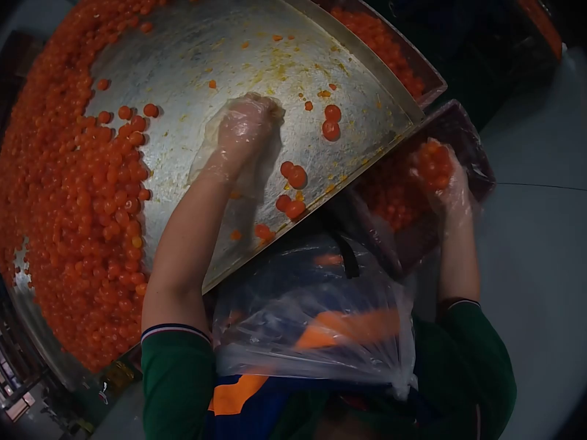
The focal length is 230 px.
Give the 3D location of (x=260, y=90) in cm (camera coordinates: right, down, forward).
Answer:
(-5.7, -22.9, 34.6)

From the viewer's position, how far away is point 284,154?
36.5cm

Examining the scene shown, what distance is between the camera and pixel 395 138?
14.05 inches

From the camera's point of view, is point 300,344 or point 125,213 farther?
point 125,213

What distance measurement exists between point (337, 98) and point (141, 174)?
390mm

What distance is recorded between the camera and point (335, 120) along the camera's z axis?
0.339 meters

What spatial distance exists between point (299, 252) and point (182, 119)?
337 mm

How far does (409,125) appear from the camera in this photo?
350mm

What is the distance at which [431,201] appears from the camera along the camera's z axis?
358mm

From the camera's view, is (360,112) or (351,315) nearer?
(351,315)

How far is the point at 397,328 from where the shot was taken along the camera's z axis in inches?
6.78

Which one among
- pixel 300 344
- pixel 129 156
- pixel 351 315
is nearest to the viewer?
pixel 300 344

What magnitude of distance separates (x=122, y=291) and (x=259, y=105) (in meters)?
0.459

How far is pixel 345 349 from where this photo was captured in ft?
0.536

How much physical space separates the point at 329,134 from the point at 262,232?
199mm

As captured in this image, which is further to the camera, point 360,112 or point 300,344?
point 360,112

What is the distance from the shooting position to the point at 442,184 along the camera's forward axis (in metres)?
0.331

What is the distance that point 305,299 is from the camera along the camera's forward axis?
23.5cm

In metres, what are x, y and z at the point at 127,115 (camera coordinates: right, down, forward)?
(-0.347, -0.225, 0.342)

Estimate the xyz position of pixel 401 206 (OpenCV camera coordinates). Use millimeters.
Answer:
(352, -46, 671)

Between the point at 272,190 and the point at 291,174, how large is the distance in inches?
1.86

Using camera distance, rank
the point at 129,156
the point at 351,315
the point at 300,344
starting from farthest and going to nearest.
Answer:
the point at 129,156
the point at 351,315
the point at 300,344

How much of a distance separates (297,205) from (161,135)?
0.973ft
